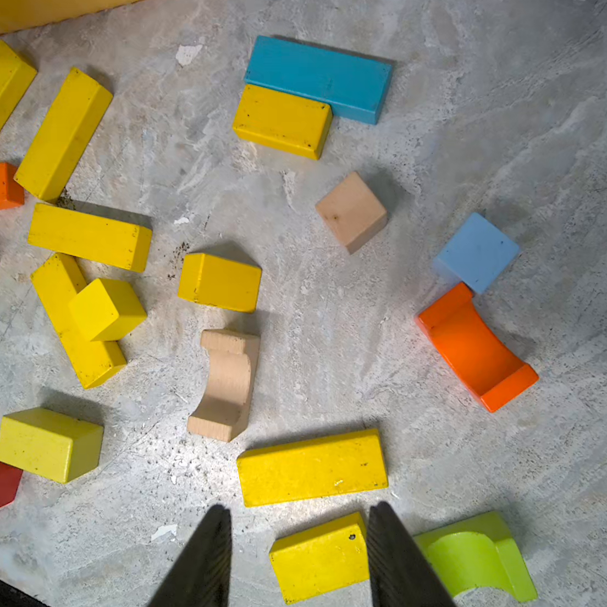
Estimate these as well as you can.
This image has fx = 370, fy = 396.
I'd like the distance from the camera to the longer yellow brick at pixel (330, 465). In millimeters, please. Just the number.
224

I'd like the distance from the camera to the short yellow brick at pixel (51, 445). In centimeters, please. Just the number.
24

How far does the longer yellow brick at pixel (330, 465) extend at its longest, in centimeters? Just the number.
9

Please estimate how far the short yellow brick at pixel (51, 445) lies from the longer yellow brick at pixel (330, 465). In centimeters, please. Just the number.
18

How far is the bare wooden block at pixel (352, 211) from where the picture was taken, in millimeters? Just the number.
211

